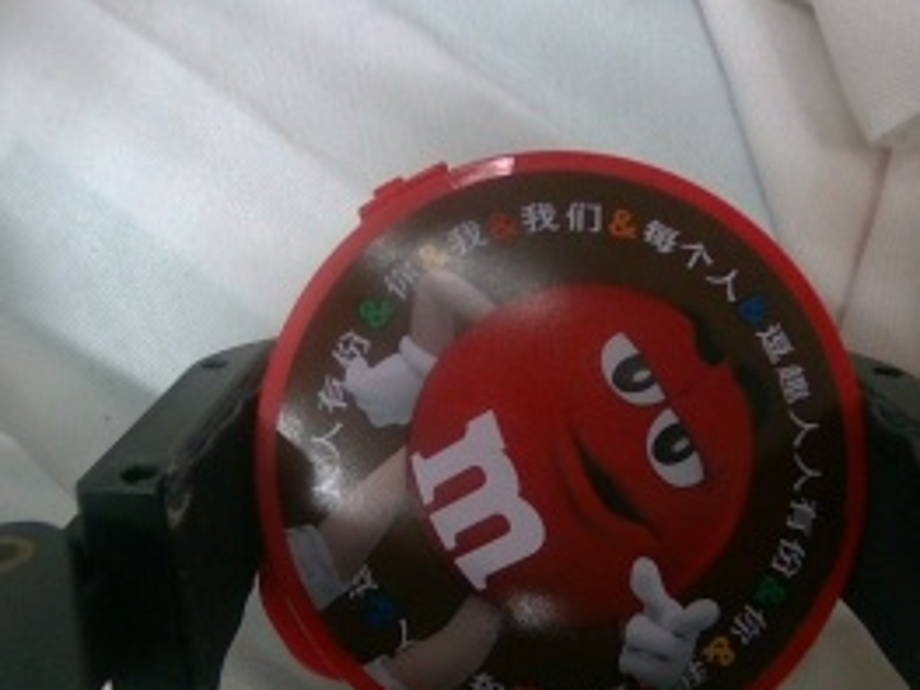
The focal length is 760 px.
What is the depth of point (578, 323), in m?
0.08
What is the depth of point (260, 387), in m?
0.09
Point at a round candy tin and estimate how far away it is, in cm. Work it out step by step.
Position in the image: (561, 429)
Edge pixels: (260, 462), (862, 462)
Size in the image = 862 − 260 = 602 px
Actual size ≈ 6.6 cm
Distance from the camera = focal length × actual size / size in the image = 760 × 6.6 / 602 = 8.3 cm
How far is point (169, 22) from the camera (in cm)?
15.8
